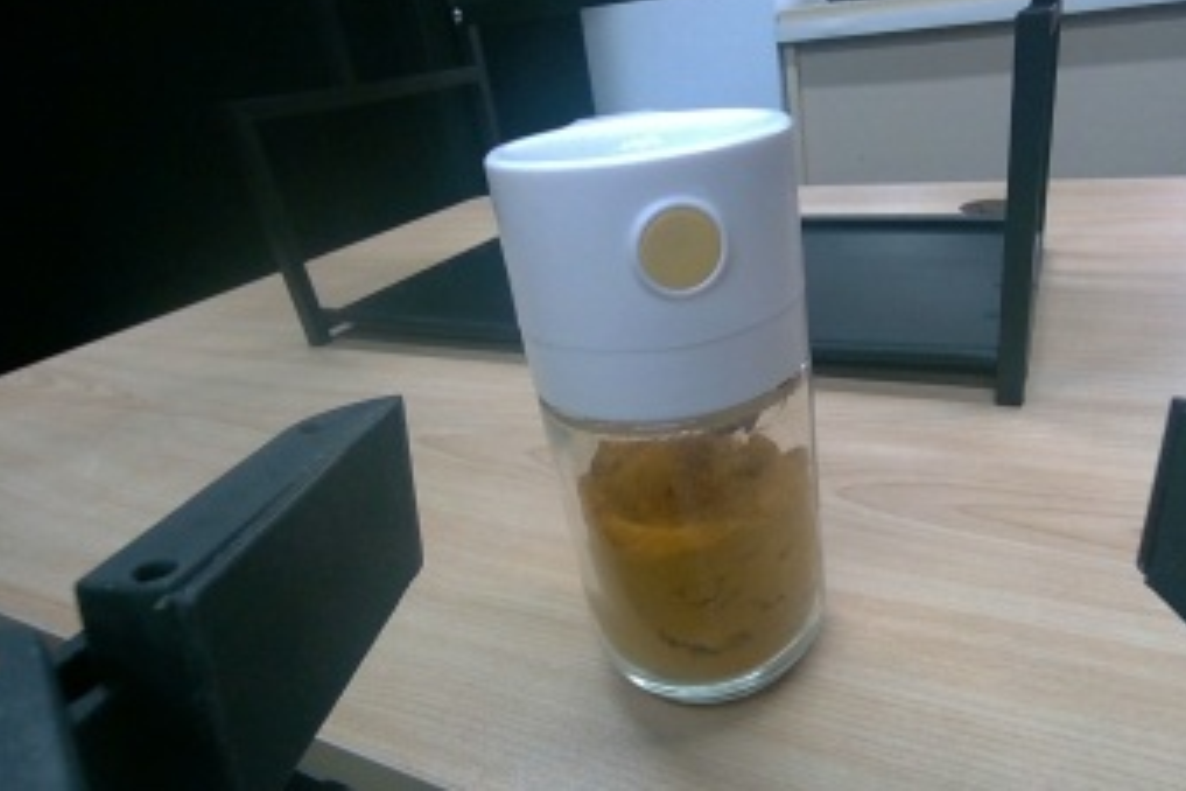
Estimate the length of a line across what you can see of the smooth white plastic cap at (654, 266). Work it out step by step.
Actual size: about 5.5 cm
Endpoints: (514, 282), (799, 250)
Apparent size = sqrt((799 - 514)^2 + (282 - 250)^2) = 287 px
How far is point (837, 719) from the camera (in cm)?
17.8
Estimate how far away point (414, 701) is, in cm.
19.8
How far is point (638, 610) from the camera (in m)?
0.17
